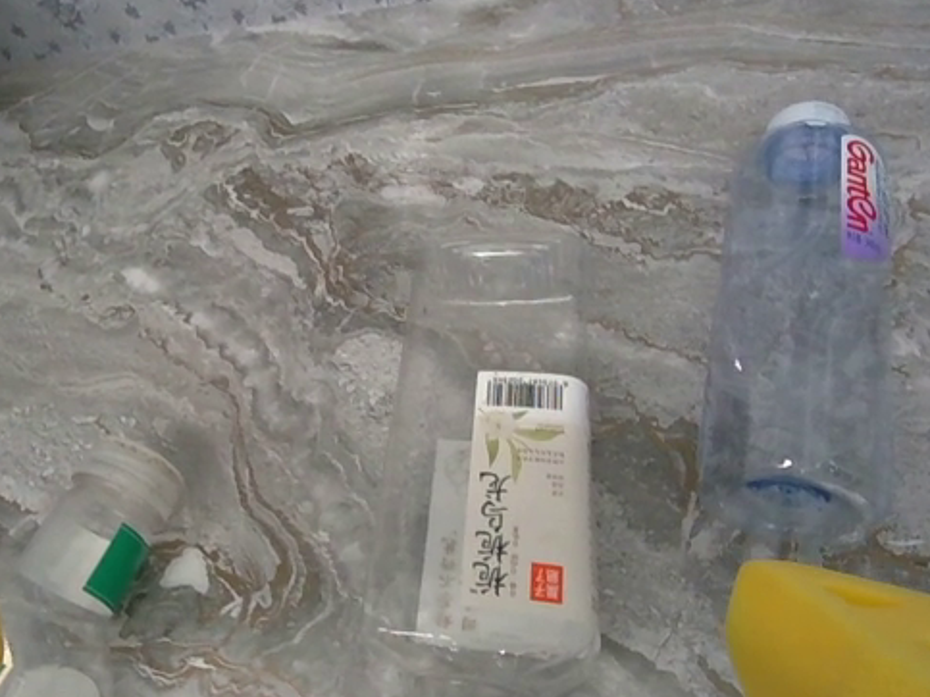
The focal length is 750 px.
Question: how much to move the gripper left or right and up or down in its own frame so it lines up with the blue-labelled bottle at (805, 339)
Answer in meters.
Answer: 0.141 to the right and 0.033 down

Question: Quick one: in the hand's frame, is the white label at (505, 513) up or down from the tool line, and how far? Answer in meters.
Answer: 0.079 down

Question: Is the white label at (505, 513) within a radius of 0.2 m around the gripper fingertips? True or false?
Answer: true

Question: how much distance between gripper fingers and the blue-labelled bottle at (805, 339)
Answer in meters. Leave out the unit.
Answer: 0.201

